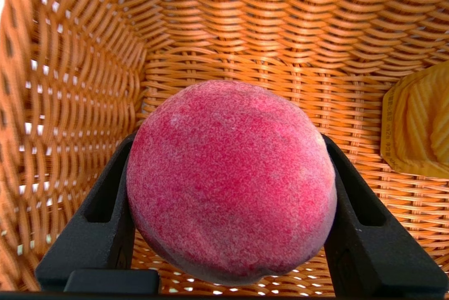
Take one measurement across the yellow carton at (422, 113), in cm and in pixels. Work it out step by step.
Actual span ≈ 5.9 cm
Opposite edges: (422, 70), (422, 175)
Span in pixels = 175 − 70 = 105 px
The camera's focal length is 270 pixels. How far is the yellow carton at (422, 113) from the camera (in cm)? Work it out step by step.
Distance from the camera = focal length × actual span ÷ span in pixels = 270 × 5.9 ÷ 105 = 15.2 cm
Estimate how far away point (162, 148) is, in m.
0.086
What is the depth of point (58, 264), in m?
0.070
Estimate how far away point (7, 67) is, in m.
0.097
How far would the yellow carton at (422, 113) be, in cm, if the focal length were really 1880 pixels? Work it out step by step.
Distance from the camera = focal length × actual span ÷ span in pixels = 1880 × 5.9 ÷ 105 = 105.6 cm
